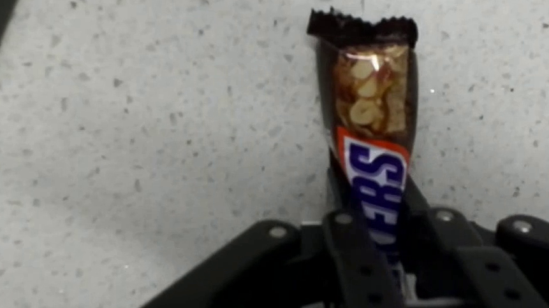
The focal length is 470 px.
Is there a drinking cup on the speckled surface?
No, I don't see a drinking cup on the surface.
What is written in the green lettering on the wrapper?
The lettering on the wrapper is blue rather than green, and the visible part reads "KERS".
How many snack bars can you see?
Just one.
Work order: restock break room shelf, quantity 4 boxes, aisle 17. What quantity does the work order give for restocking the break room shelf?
The work order gives a quantity of 4 boxes.
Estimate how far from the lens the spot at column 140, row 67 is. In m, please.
0.155 m
